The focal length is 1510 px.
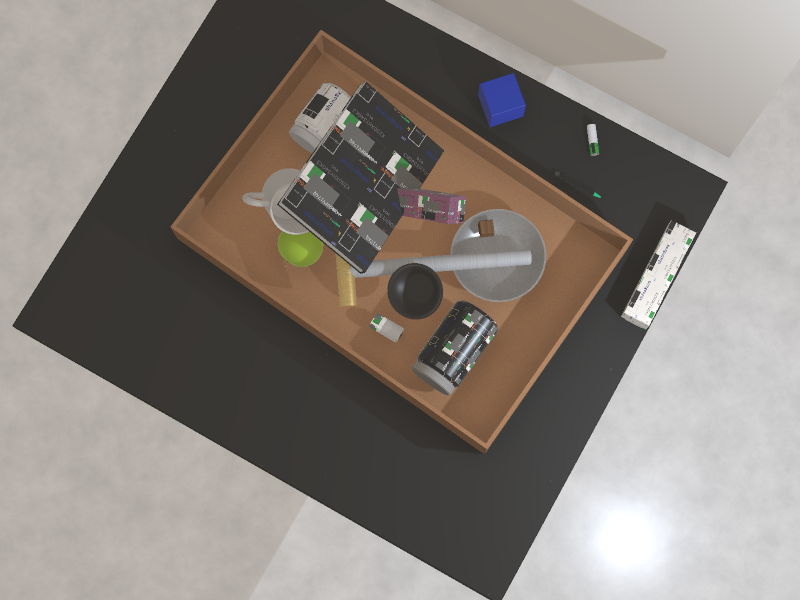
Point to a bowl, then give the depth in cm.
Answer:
(415, 291), 234.7 cm

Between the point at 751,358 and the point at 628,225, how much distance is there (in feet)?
2.34

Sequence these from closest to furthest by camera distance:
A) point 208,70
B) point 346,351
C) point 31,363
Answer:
point 346,351 → point 208,70 → point 31,363

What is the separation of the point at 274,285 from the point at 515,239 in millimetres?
392

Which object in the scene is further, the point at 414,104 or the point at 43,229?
the point at 43,229

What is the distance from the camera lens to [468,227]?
7.862 ft

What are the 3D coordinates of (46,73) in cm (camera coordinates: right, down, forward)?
(-73.6, -47.2, 313.8)

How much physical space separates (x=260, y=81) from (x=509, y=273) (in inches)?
20.42

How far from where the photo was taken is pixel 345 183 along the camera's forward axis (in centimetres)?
229.7

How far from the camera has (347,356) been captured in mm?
2364

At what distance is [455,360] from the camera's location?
230.0 cm

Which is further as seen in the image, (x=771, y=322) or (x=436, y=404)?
(x=771, y=322)

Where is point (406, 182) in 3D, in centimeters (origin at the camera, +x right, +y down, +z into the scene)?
(1.0, -18.3, 234.8)

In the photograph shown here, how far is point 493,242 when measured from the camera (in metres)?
2.41

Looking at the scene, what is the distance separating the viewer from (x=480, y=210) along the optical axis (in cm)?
242.8

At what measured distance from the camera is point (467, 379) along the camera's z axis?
237.2 centimetres

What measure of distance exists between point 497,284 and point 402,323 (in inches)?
6.44

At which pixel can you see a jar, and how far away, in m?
[318, 116], 2.391 m

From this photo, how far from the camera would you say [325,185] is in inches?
89.81
